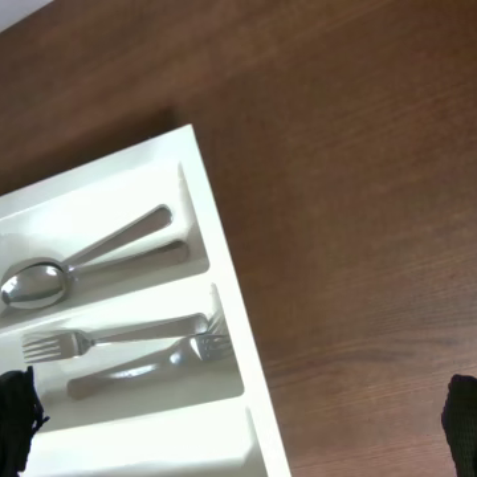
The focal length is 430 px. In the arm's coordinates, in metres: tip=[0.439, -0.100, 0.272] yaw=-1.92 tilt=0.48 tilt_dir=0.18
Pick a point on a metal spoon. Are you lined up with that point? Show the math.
Metal spoon: pixel (36, 282)
Where the gripper would land: (322, 271)
Offset right in the picture ≈ -0.271 m
Offset up in the picture ≈ -0.018 m
Picture right, in the arm's axes = (cos(yaw), sin(yaw)) = (cos(-1.92), sin(-1.92)) = (-0.342, -0.940)
Picture up, in the arm's axes = (-sin(yaw), cos(yaw)) = (0.940, -0.342)
Move = offset right × picture right + offset up × picture up = -0.271 × (-0.342, -0.940) + (-0.018) × (0.940, -0.342) = (0.076, 0.261) m
Goal = tip + move = (0.439, -0.100) + (0.076, 0.261) = (0.515, 0.161) m
Length of the move = √(0.076² + 0.261²) = 0.272 m
Lined up (within 0.02 m)? 0.272 ≥ 0.02, so no
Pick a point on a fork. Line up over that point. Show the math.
Fork: pixel (65, 345)
Where the gripper would land: (322, 271)
Offset right in the picture ≈ -0.248 m
Offset up in the picture ≈ -0.081 m
Picture right, in the arm's axes = (cos(yaw), sin(yaw)) = (cos(-1.92), sin(-1.92)) = (-0.342, -0.940)
Picture up, in the arm's axes = (-sin(yaw), cos(yaw)) = (0.940, -0.342)
Move = offset right × picture right + offset up × picture up = -0.248 × (-0.342, -0.940) + (-0.081) × (0.940, -0.342) = (0.009, 0.261) m
Goal = tip + move = (0.439, -0.100) + (0.009, 0.261) = (0.448, 0.161) m
Length of the move = √(0.009² + 0.261²) = 0.261 m
Lined up before moving (within 0.02 m)? 0.261 ≥ 0.02, so no
